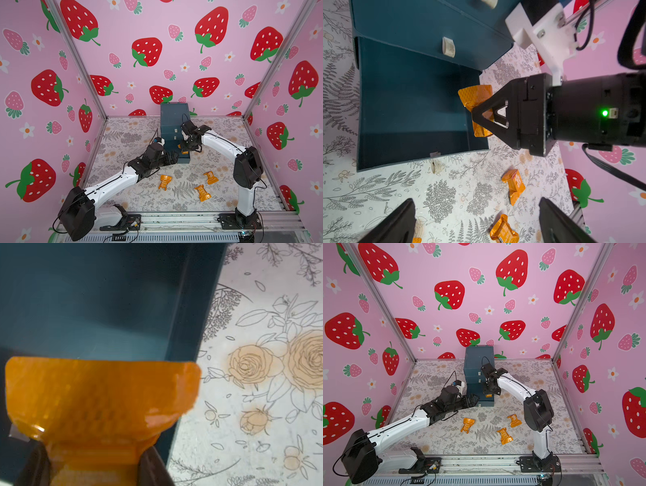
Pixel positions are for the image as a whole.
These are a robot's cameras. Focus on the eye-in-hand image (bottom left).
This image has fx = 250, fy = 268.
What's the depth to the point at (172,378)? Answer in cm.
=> The point at (172,378) sits about 8.0 cm away.
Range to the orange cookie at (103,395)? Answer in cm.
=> Depth: 7.4 cm.
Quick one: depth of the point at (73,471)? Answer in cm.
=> Somewhere near 7.9 cm.
